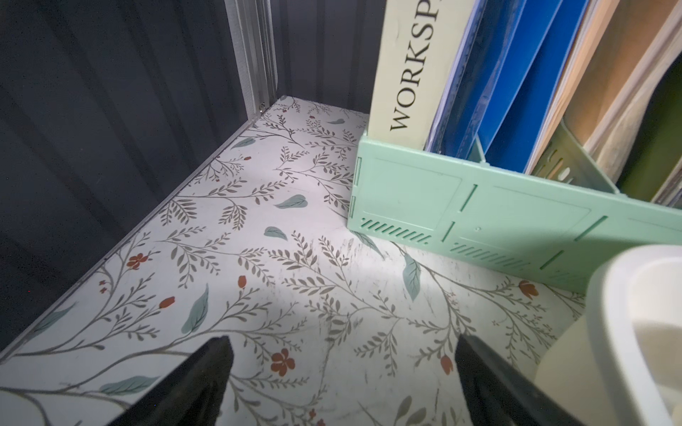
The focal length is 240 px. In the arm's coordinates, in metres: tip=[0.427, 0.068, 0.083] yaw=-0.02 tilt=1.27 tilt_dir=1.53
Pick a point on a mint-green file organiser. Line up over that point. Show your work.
Mint-green file organiser: pixel (541, 229)
Going straight down, the gripper lands at: (330, 391)
Gap right in the image ≈ 0.144 m
Gap up in the image ≈ 0.081 m
Image right, in the arm's axes = (cos(yaw), sin(yaw)) = (cos(-0.02), sin(-0.02)) = (1.000, -0.020)
Image up, in the arm's axes = (-sin(yaw), cos(yaw)) = (0.020, 1.000)
Move = gap right × image right + gap up × image up = 0.144 × (1.000, -0.020) + 0.081 × (0.020, 1.000) = (0.146, 0.078) m
New position = tip + move = (0.427, 0.068) + (0.146, 0.078) = (0.573, 0.146) m
Distance to move = √(0.146² + 0.078²) = 0.166 m
Lined up before moving (within 0.02 m)? 0.166 ≥ 0.02, so no
